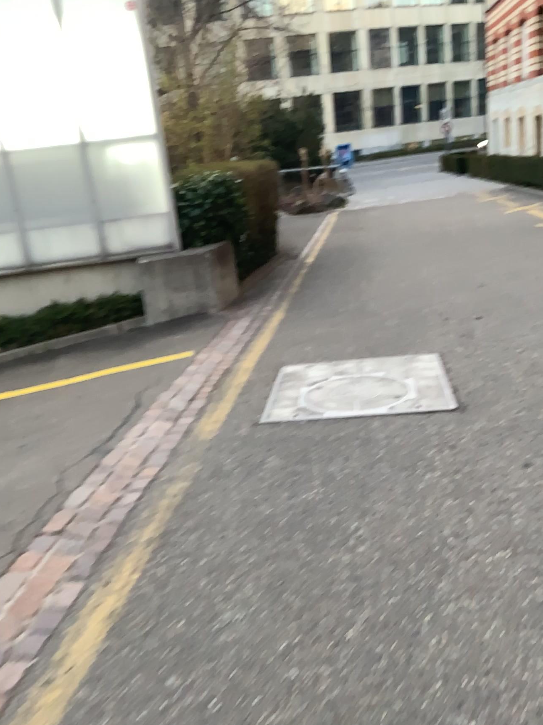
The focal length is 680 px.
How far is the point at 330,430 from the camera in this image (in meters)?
3.61

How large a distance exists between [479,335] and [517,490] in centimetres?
227

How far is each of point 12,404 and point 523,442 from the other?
348 centimetres

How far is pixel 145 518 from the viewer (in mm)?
2948

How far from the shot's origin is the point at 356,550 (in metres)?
2.50

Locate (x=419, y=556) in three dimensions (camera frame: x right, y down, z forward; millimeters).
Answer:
(526, 689, 2405)

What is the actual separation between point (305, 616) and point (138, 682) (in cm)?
54

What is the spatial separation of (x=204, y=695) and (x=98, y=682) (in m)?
0.34

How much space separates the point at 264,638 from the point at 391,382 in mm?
2306

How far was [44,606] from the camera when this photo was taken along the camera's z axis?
240cm

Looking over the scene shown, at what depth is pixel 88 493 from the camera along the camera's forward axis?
319 centimetres

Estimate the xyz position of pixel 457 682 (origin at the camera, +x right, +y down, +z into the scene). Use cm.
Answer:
(50, 86, 182)

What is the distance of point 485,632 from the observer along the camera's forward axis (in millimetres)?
1988

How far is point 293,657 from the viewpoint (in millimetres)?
2003

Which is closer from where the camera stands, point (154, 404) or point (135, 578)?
point (135, 578)

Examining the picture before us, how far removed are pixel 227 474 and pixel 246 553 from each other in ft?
2.34

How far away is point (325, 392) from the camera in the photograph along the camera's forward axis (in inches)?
163

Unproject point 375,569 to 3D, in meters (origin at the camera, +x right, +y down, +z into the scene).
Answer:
(0.36, 0.72, 2.37)

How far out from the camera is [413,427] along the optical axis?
3.53 m
